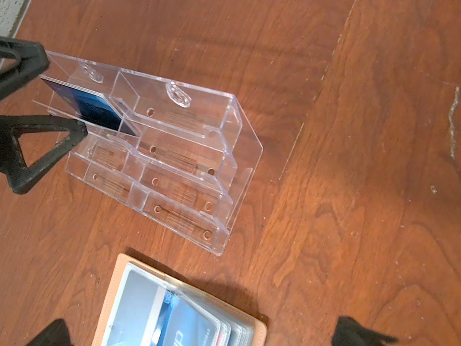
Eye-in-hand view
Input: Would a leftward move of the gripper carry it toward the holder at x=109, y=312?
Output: yes
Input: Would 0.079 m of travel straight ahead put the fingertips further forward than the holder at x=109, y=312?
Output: no
